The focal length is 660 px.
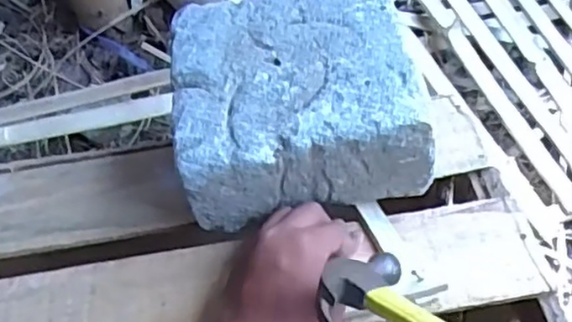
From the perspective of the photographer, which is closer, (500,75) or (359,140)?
(359,140)

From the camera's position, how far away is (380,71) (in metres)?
0.497

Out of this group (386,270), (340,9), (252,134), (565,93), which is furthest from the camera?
(565,93)

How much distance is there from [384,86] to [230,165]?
0.418ft

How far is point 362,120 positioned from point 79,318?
0.858 ft

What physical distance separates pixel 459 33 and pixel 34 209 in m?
0.683

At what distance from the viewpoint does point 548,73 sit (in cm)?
98.3

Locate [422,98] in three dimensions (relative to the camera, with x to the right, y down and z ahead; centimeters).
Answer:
(10.0, -4.6, 48.1)

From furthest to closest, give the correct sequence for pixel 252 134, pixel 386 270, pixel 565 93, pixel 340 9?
1. pixel 565 93
2. pixel 340 9
3. pixel 252 134
4. pixel 386 270

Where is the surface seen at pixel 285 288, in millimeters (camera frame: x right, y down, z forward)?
(0, 84, 436)

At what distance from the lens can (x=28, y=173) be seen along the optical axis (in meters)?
0.606

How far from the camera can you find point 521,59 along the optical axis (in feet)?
3.276

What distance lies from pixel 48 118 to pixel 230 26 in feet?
1.475

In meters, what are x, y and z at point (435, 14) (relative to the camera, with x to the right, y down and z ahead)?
(0.237, -0.232, 1.041)

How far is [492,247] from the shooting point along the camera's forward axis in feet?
1.686

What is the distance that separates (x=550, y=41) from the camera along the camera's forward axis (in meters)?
1.012

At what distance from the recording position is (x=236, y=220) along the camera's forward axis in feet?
1.715

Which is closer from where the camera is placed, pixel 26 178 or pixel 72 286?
pixel 72 286

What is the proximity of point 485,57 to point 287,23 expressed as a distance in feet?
1.791

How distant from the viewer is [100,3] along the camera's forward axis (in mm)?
1085

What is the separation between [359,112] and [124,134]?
64.7cm

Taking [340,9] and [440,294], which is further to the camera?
[340,9]

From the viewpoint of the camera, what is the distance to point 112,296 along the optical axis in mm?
515
